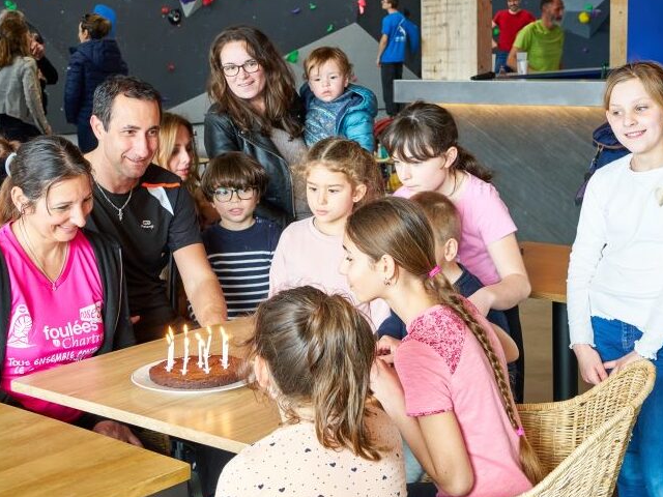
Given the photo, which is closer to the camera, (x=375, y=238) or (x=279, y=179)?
(x=375, y=238)

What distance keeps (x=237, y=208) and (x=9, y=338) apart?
3.64ft

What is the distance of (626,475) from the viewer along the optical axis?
285 cm

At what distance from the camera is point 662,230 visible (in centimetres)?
268

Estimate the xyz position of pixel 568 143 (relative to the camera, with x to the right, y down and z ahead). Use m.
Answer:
(1.43, -0.63, 6.22)

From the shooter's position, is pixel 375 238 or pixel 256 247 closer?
pixel 375 238

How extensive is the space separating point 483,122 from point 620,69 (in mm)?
3748

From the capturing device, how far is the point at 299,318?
1.75 meters

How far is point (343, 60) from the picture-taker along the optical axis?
13.2ft

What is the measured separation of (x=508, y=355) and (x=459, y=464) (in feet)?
2.27

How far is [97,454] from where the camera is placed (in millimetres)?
1908

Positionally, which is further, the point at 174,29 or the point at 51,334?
the point at 174,29

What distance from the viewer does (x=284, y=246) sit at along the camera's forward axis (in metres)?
3.03

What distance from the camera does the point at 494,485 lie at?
2003 mm

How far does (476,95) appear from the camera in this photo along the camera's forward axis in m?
6.27

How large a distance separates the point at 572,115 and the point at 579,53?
8242mm

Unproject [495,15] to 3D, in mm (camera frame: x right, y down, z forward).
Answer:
(2127, -3026, 13378)

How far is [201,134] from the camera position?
42.8 ft

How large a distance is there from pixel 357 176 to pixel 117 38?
34.3 feet

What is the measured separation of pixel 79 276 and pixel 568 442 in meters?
1.34

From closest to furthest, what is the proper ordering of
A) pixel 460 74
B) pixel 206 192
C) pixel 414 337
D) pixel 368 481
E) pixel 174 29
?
pixel 368 481
pixel 414 337
pixel 206 192
pixel 460 74
pixel 174 29

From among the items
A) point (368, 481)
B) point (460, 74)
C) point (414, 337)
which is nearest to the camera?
point (368, 481)

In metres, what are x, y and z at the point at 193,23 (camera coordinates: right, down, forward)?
(-1.76, -2.87, 13.16)
